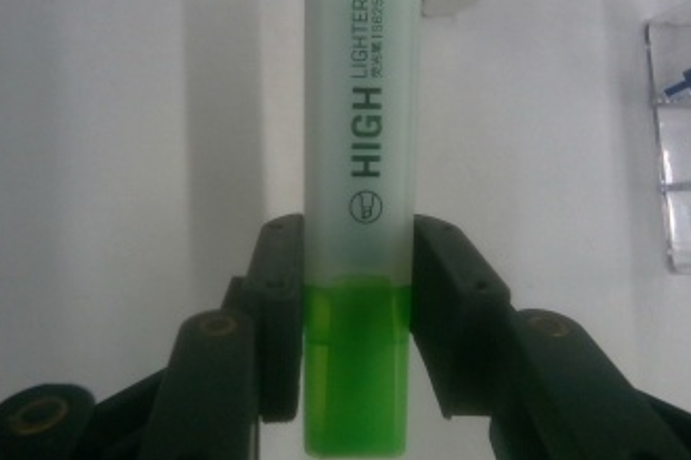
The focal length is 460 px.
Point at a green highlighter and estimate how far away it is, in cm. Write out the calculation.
Position in the image: (362, 1)
Opposite edges: (305, 213), (412, 213)
Apparent size = 412 - 305 = 107 px
True size ~ 1.9 cm
Depth = focal length * true size / apparent size = 460 * 1.9 / 107 = 8.2 cm
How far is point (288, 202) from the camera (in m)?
0.161
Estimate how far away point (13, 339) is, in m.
0.132
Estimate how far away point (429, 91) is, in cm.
18.2
